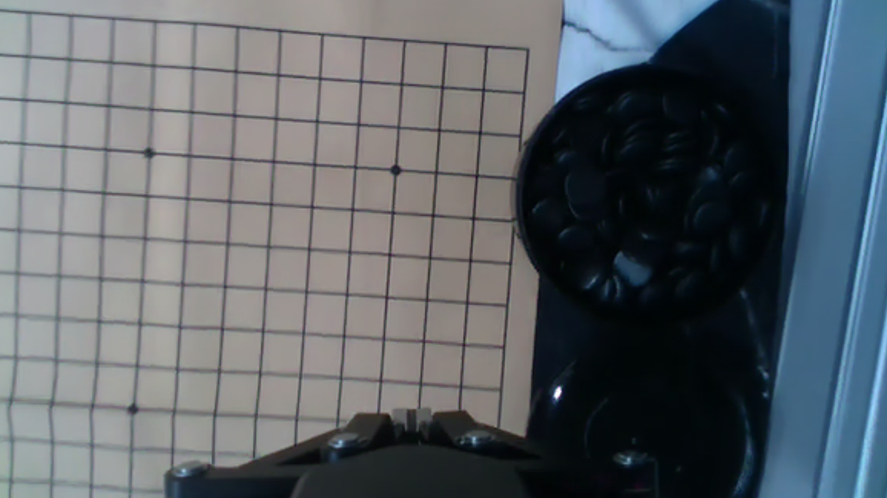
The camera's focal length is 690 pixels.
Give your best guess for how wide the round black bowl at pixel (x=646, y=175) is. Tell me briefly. The width of the round black bowl at pixel (x=646, y=175) is 0.129 metres.
